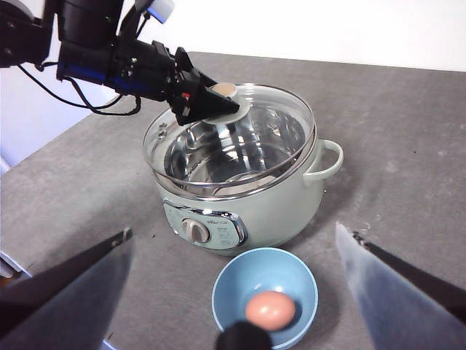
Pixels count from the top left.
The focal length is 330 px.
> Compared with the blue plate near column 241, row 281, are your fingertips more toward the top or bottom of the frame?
top
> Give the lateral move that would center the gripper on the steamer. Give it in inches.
right 2.2
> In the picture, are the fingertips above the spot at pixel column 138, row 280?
yes
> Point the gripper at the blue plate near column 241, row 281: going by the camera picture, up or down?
down
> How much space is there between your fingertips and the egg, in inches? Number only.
10.8
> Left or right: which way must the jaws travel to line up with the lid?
right
